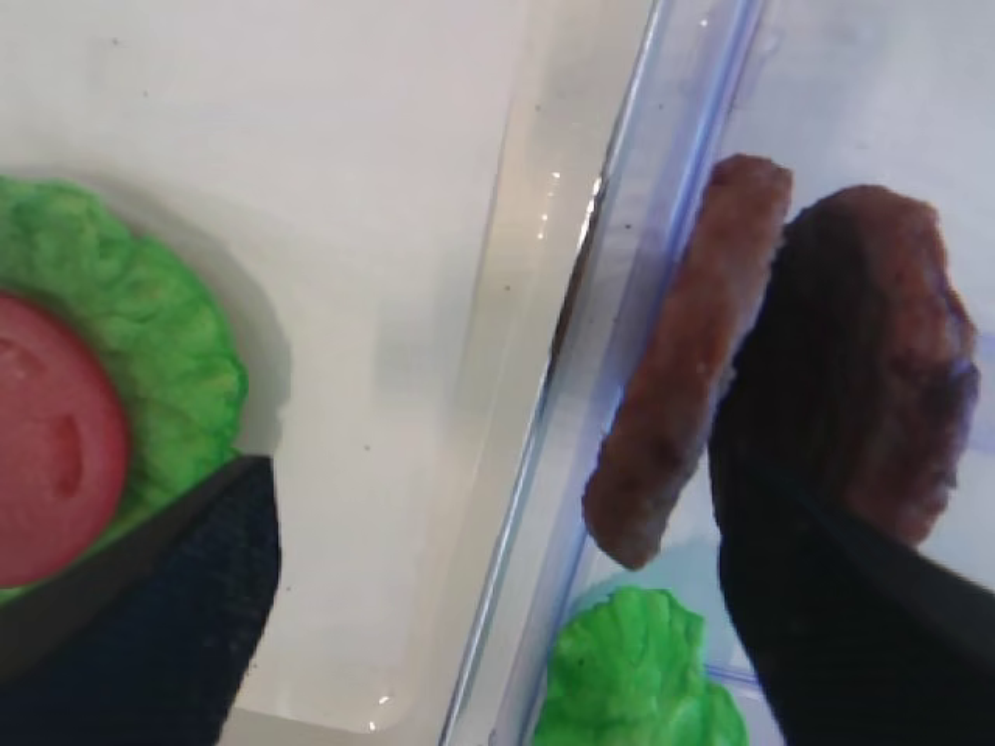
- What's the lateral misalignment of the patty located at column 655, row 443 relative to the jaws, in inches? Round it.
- 1 inch right.
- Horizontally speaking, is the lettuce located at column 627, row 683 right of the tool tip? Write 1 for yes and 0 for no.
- 1
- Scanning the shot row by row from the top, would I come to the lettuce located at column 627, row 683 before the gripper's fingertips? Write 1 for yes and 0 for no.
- 0.
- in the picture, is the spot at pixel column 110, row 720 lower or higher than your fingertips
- In the picture, the spot at pixel column 110, row 720 appears lower than the fingertips.
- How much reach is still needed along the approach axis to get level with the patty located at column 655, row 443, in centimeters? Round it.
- 1 centimeter.
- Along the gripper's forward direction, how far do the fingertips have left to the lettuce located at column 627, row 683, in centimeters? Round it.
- 7 centimeters.
